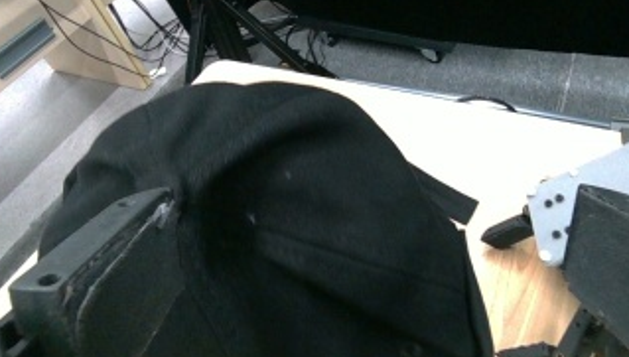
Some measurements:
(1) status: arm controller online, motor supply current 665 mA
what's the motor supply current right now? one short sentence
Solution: the motor supply current is 665 mA.
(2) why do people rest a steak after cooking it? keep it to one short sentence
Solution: resting helps the meat hold on to its juices when you cut it.
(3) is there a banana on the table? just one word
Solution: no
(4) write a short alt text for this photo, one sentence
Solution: dark fabric item on a pale tabletop, seen from a robot's gripper camera.
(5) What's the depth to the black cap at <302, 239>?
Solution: The camera is 14.2 centimeters from the black cap at <302, 239>.
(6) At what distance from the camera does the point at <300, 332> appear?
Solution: Close to 13.9 centimeters.
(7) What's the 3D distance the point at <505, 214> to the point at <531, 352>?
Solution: Straight line: 13.6 centimeters.
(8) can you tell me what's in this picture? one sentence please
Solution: a black fabric item that looks like a cap or a piece of clothing is lying on a light wooden table, with gripper parts at the edges and cables on the grey floor behind.
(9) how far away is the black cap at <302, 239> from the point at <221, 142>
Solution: Straight line: 4.1 centimeters.
